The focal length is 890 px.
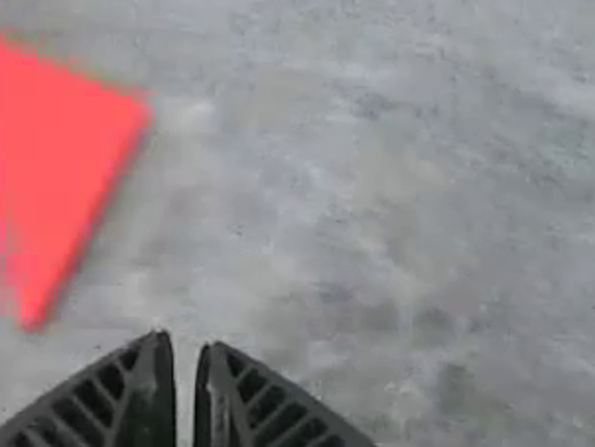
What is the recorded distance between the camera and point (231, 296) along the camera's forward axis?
228 mm

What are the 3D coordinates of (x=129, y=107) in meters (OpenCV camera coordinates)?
(-0.045, -0.031, 0.234)

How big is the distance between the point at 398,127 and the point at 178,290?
78 millimetres

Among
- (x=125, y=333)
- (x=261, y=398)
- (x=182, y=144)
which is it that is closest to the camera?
(x=261, y=398)

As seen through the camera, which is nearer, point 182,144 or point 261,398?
point 261,398

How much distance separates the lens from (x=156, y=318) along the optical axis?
22.3cm

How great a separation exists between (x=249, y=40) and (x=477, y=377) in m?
0.11

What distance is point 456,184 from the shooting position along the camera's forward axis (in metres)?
0.25

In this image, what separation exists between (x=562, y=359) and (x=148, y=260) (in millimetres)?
108

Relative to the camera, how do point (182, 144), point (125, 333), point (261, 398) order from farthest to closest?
point (182, 144)
point (125, 333)
point (261, 398)

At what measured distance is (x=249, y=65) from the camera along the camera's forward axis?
0.833 ft

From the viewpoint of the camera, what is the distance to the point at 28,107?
23.0 centimetres

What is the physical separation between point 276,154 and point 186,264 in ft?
0.13

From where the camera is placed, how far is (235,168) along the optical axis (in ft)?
0.79

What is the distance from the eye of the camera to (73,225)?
22.0cm

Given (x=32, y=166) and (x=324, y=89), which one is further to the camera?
(x=324, y=89)

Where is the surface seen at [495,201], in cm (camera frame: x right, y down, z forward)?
(5.3, -0.6, 24.9)

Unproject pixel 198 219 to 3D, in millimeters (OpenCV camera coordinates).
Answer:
(-26, -1, 234)

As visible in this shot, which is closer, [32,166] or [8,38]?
[32,166]

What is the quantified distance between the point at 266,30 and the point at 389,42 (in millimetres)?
36

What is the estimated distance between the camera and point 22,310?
212 mm

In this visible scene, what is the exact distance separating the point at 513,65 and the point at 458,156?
3.6 cm

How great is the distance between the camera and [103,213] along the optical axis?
0.757 ft
